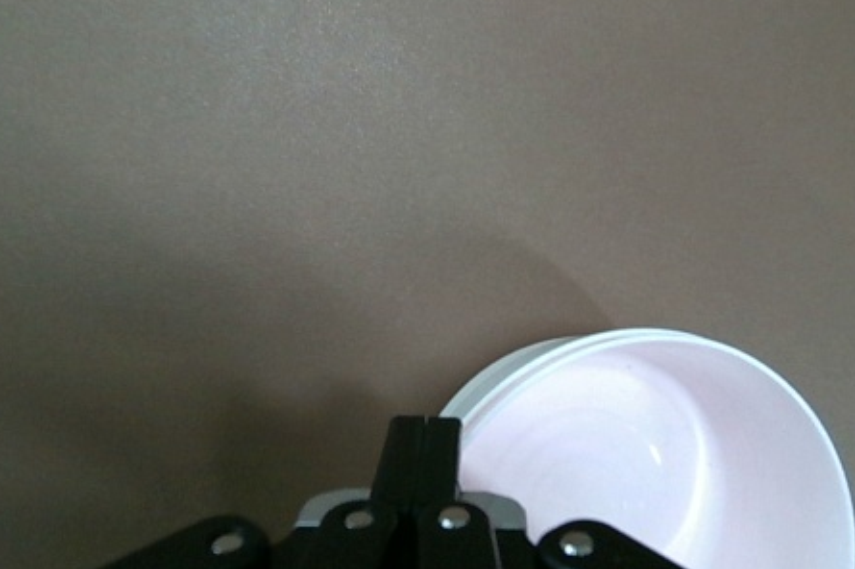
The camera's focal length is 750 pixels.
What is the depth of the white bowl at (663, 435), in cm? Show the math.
True span: about 11.1 cm
Edges: (466, 384), (854, 521)
Apparent span = sqrt((854 - 466)^2 + (521 - 384)^2) = 411 px
Distance = focal length * true span / apparent span = 750 * 11.1 / 411 = 20.3 cm
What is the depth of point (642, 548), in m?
0.11
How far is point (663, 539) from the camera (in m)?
0.22
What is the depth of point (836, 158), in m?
0.24
